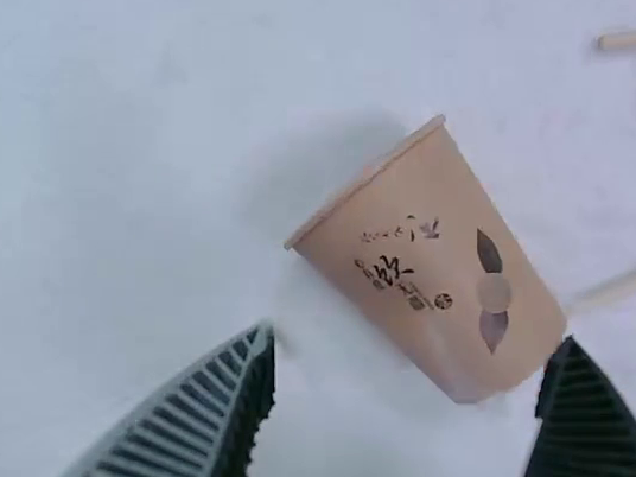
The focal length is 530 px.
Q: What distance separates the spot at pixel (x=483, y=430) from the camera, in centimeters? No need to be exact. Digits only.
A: 24
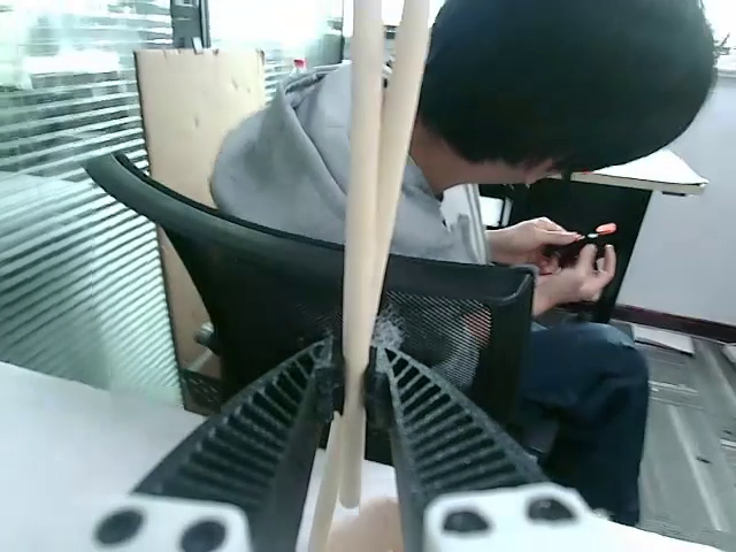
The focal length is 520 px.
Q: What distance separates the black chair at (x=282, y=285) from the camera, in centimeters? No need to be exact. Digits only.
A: 48
